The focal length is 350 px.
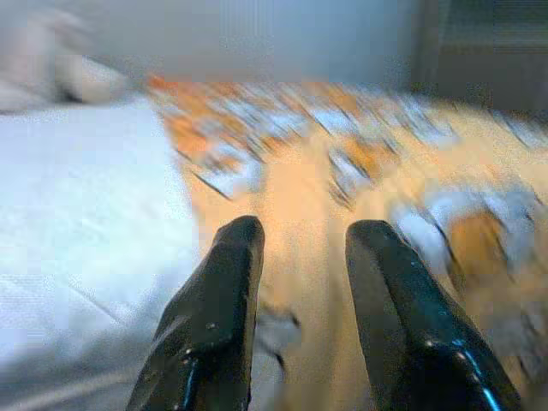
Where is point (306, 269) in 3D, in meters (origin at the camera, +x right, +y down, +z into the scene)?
(0.037, 0.081, 0.451)

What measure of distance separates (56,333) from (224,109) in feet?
2.646

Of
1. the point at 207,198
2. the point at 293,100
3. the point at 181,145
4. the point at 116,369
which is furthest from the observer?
the point at 293,100

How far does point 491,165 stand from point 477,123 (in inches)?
10.79

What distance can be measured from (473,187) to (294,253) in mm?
350

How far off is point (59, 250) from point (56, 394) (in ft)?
0.556

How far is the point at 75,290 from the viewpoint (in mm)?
397

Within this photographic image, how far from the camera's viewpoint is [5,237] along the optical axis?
18.51 inches

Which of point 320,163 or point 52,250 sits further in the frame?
point 320,163

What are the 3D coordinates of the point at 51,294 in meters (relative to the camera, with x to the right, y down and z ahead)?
(-0.255, 0.098, 0.389)

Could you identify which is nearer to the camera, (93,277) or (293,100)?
(93,277)

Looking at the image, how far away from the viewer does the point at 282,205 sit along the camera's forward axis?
1.705ft

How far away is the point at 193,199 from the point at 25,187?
327 millimetres

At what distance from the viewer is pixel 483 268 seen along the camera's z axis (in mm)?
580

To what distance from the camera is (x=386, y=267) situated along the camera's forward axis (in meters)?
0.073

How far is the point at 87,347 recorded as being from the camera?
0.380 meters

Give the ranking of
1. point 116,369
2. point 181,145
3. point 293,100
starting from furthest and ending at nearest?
point 293,100 → point 181,145 → point 116,369

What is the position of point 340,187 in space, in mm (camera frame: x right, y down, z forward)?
(102, -31, 563)

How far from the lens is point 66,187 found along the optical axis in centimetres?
61.3

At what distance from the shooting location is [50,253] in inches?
17.35

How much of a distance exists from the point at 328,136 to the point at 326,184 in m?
0.235

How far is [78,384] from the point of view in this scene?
0.383m

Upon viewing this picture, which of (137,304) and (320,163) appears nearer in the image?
(137,304)
